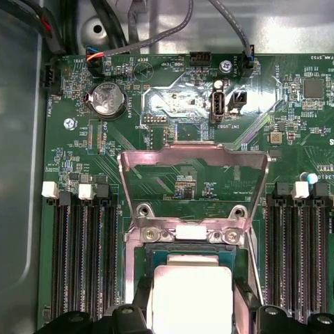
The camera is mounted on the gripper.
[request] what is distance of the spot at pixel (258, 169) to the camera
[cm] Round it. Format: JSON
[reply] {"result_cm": 16}
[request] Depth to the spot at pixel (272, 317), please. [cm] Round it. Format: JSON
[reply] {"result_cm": 10}
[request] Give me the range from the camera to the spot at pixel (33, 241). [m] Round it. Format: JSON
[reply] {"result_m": 0.16}
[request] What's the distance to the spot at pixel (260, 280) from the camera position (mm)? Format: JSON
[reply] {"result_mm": 153}
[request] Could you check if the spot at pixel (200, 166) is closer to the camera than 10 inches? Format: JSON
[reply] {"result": true}
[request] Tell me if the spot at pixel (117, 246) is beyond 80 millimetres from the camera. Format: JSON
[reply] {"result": true}
